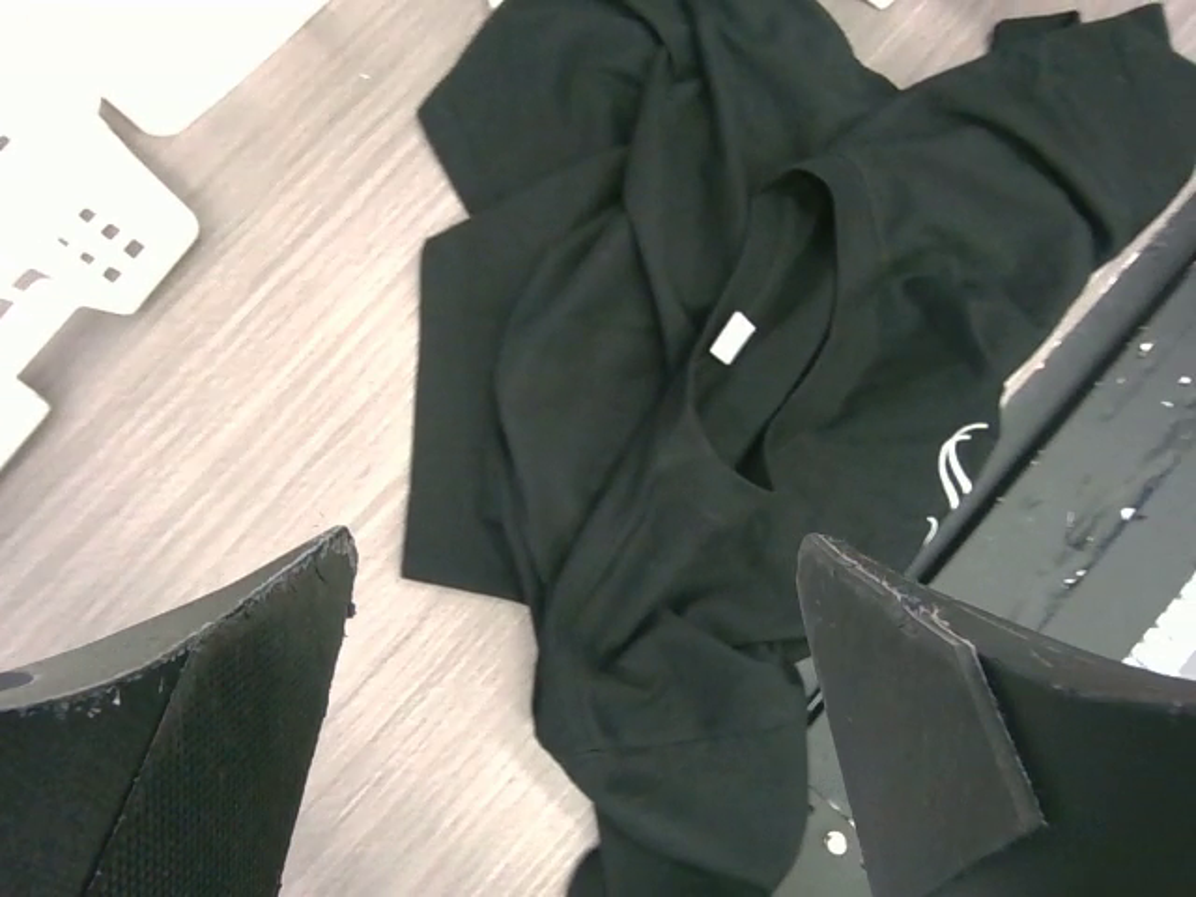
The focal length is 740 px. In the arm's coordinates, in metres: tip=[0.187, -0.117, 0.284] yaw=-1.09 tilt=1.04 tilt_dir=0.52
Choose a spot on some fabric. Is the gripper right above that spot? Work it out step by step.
Fabric: pixel (669, 167)
Spot straight below the gripper: (612, 562)
Offset right in the image ~ 0.034 m
Offset up in the image ~ 0.223 m
Image right, in the arm's axes = (cos(yaw), sin(yaw)) = (cos(-1.09), sin(-1.09)) = (0.462, -0.887)
Image up, in the arm's axes = (-sin(yaw), cos(yaw)) = (0.887, 0.462)
Move = offset right * image right + offset up * image up = 0.034 * (0.462, -0.887) + 0.223 * (0.887, 0.462) = (0.214, 0.073) m
New position = tip + move = (0.187, -0.117) + (0.214, 0.073) = (0.401, -0.044) m
Distance to move = sqrt(0.214**2 + 0.073**2) = 0.226 m
Lined up (within 0.02 m)? 0.226 >= 0.02, so no
